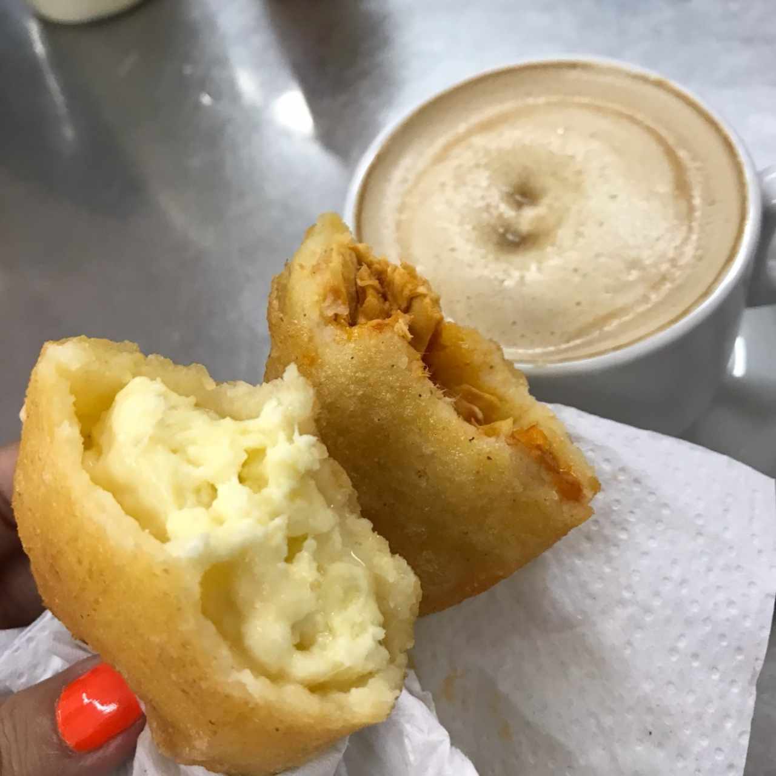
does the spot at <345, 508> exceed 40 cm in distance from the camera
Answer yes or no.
no
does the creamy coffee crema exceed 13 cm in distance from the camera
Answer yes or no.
yes
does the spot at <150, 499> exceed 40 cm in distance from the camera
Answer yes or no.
no
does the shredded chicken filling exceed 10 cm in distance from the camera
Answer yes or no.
yes
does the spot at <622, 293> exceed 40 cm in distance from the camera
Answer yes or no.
no
